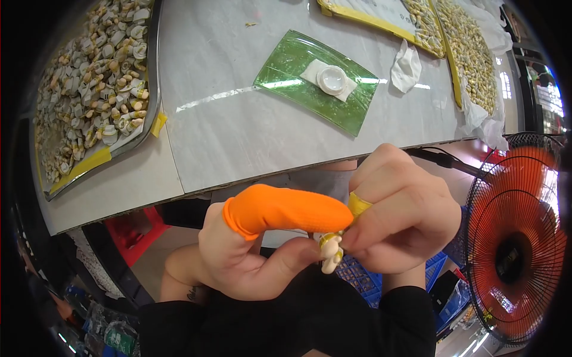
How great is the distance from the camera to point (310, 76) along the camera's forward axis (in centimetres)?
13.4

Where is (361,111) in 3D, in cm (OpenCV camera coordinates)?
(6.6, -7.2, 15.5)

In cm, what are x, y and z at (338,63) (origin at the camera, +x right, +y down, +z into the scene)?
(4.2, -11.3, 13.5)

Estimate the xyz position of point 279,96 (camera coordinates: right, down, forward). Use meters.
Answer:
(-0.011, -0.077, 0.142)

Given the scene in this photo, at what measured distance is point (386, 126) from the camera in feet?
0.555

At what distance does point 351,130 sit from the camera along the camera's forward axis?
0.160 meters

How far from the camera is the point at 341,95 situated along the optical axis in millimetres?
145

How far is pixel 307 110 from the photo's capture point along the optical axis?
15.0 cm

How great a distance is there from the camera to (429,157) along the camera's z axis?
1.735 feet

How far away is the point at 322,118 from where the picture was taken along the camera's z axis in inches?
6.06

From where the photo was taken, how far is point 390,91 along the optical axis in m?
0.157

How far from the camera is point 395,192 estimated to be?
0.077 metres
